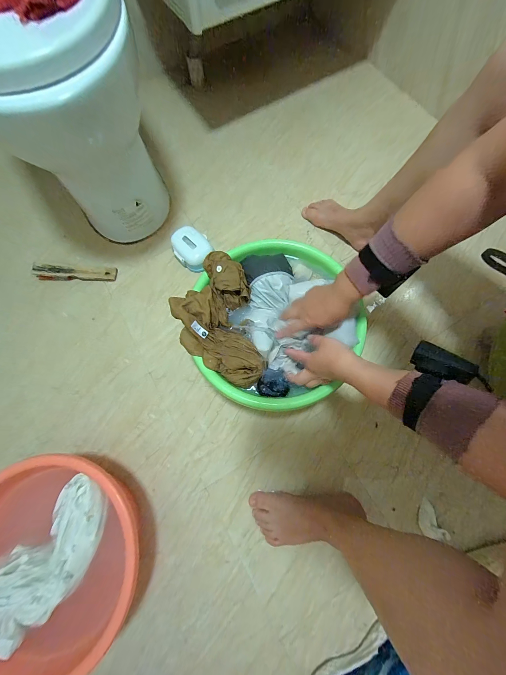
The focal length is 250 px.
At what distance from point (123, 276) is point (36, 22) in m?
0.45

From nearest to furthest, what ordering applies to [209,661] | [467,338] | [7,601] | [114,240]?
[7,601] → [209,661] → [467,338] → [114,240]

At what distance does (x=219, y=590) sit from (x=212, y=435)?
0.975 ft

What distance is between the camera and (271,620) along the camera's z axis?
50.2cm

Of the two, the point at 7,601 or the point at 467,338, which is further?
the point at 467,338

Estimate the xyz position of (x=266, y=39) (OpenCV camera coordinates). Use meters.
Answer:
(0.043, -0.943, 0.791)

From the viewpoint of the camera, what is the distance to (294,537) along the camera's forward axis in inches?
19.74

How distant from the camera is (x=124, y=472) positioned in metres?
0.56

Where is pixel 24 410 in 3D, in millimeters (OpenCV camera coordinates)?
(-561, 180, 613)

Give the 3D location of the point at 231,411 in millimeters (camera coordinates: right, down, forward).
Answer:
(-50, 176, 591)

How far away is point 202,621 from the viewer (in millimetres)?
494

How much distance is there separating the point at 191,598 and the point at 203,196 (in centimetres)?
100.6

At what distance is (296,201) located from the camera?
742 millimetres

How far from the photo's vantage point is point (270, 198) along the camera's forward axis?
0.75 metres

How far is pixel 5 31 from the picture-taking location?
0.33m

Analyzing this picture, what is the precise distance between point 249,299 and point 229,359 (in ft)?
0.48

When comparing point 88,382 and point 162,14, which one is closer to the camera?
point 88,382

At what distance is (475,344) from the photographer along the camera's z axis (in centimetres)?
60.4

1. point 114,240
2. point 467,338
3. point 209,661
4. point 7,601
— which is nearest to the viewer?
point 7,601

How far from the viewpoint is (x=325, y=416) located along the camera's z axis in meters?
0.59

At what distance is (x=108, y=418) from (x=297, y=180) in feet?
2.75

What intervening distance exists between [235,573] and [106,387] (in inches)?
19.57
